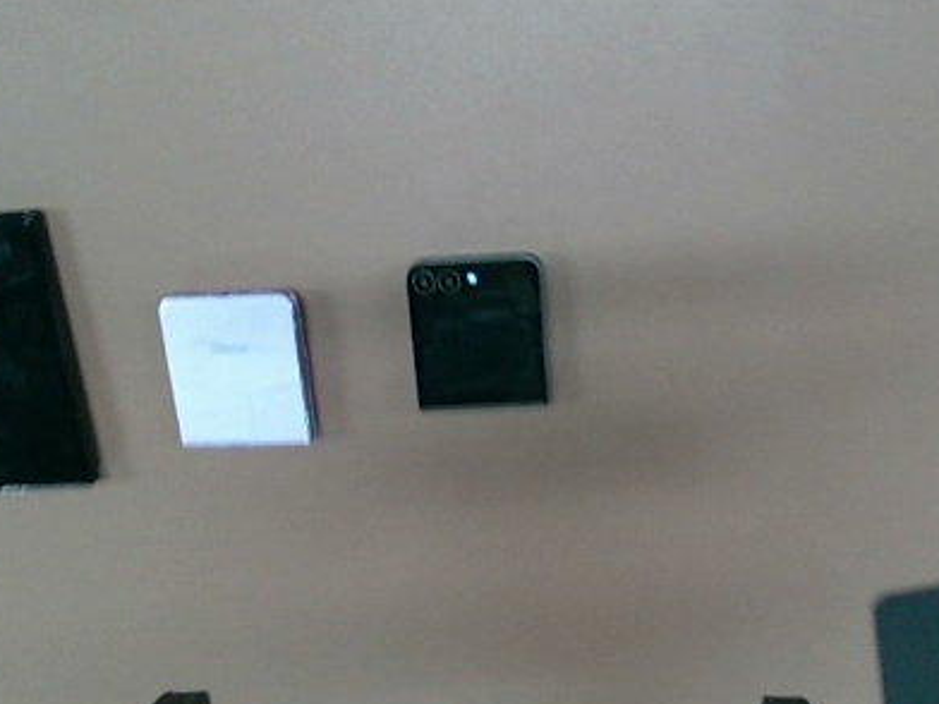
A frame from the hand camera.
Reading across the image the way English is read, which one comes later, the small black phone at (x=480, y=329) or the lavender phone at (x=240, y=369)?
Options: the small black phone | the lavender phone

the small black phone

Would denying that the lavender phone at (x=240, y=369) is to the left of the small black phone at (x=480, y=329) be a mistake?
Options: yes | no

yes

